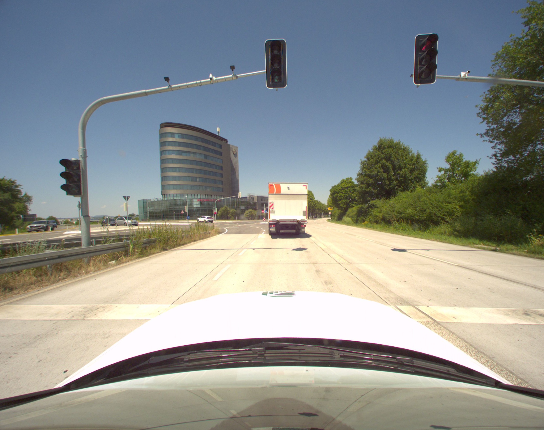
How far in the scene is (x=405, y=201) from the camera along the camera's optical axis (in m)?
21.8

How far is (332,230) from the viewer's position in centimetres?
2072

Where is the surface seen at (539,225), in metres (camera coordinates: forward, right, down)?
(10.46, 13.52, 0.60)

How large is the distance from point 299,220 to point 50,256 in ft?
34.3

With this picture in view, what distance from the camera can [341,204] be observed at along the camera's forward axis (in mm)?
52158

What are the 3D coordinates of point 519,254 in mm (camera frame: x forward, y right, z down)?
(7987, 9569, 1587)

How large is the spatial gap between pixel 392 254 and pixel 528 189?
13.1 m

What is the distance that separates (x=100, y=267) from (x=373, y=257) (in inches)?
350

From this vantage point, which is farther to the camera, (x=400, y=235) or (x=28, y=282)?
(x=400, y=235)

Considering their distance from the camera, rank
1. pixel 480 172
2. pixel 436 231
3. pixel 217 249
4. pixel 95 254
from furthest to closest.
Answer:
pixel 480 172, pixel 436 231, pixel 217 249, pixel 95 254

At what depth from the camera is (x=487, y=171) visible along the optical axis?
16013mm

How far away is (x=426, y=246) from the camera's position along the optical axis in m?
10.0

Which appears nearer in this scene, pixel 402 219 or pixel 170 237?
pixel 170 237

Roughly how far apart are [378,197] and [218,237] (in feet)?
92.3

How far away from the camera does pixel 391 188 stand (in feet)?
106

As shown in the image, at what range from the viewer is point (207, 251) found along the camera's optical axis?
28.9 ft

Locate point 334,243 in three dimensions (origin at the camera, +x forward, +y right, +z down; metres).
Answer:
(10.85, 3.12, 1.57)

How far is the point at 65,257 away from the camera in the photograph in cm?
545

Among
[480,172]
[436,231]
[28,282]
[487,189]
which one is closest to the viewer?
[28,282]

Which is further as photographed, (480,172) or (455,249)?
(480,172)

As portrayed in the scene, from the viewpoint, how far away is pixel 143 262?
6925mm

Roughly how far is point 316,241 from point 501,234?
1028 cm

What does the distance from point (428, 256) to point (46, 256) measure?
38.2 ft
